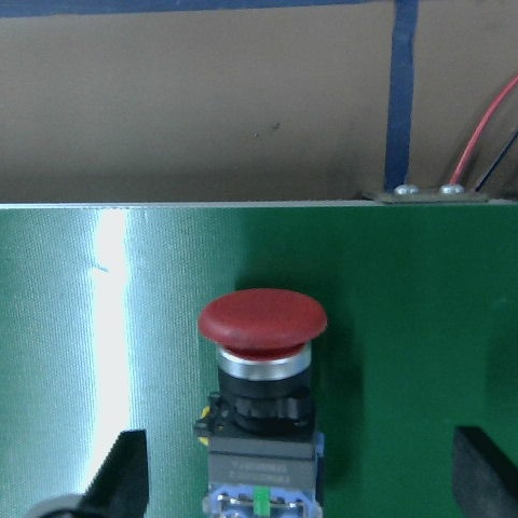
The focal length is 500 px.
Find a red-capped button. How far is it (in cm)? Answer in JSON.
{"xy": [261, 323], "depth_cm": 14.9}
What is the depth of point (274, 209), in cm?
16.6
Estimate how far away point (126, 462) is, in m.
0.126
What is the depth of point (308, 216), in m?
0.165
